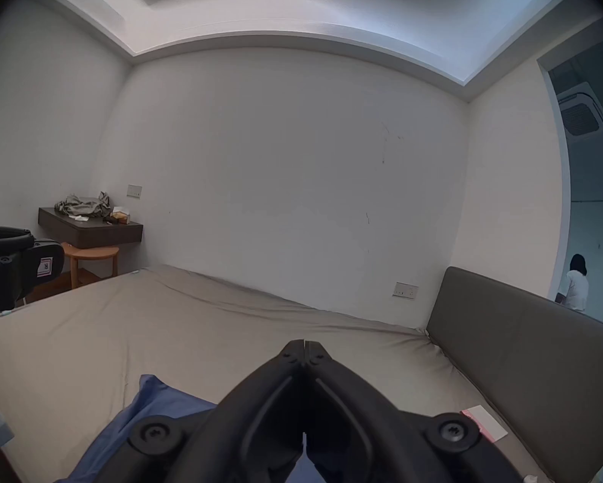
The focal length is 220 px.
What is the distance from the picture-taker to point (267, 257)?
54.02 inches

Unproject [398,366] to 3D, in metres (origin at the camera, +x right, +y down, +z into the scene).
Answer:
(0.450, 0.576, 0.828)

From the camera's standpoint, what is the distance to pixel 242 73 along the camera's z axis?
1299mm

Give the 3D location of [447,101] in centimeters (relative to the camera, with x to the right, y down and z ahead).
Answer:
(114.8, -112.8, 123.0)

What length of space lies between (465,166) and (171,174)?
7.149ft

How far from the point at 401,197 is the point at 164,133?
5.990ft

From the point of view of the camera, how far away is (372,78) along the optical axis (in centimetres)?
125.6

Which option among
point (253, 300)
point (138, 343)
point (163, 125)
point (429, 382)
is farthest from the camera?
point (163, 125)

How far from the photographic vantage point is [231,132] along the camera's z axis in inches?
52.47

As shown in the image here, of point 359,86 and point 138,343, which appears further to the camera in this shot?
point 359,86

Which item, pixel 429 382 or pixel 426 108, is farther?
pixel 426 108

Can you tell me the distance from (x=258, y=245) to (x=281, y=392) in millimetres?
1329

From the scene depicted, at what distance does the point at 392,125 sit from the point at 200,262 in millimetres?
1637

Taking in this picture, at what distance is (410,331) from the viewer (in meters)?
1.26

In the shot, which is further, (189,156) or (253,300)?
(189,156)

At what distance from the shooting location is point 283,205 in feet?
4.42

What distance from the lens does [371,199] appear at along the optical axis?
1315 millimetres

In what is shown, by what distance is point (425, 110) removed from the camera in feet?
4.10

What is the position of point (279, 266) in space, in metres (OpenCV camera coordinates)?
(-0.144, 0.159, 1.372)

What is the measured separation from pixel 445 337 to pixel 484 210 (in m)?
0.83

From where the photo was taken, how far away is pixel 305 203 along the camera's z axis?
4.387ft

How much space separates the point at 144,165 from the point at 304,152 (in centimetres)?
129.4

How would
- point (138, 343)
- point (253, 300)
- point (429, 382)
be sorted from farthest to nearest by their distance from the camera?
point (253, 300), point (429, 382), point (138, 343)
